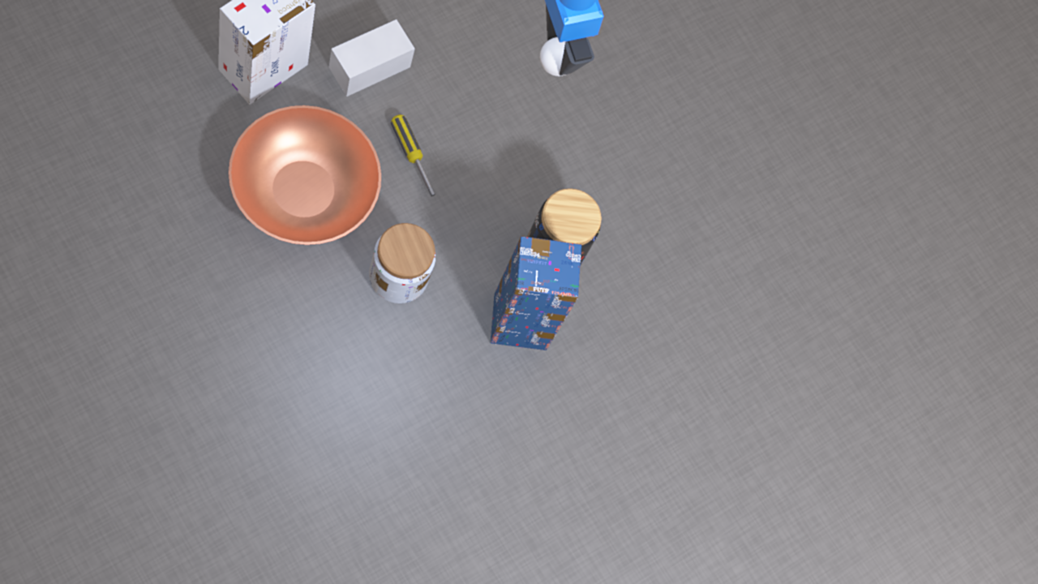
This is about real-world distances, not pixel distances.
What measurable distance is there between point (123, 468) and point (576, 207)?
2.045ft

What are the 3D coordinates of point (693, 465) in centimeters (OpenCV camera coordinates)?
(21.8, 21.7, 213.8)

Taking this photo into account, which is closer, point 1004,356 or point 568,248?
point 568,248

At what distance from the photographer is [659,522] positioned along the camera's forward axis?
2105 millimetres

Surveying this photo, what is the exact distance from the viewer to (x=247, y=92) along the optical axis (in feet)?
7.147

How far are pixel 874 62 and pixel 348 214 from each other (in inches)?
30.69

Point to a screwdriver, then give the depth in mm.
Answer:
[410,146], 2198 mm

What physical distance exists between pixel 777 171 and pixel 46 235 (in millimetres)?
951

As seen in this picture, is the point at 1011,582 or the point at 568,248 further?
the point at 1011,582

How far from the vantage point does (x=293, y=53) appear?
7.107ft

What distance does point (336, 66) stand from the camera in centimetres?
221.1

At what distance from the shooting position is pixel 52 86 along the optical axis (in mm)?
2165

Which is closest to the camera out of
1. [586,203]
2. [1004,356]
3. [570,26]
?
[570,26]

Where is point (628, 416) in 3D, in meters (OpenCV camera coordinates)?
(0.136, 0.156, 2.146)

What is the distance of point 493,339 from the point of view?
2.132 metres

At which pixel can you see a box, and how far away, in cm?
[535, 293], 197.2 cm

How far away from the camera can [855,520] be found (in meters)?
2.151

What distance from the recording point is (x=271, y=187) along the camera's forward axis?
216.4 centimetres

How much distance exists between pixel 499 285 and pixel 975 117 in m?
0.746
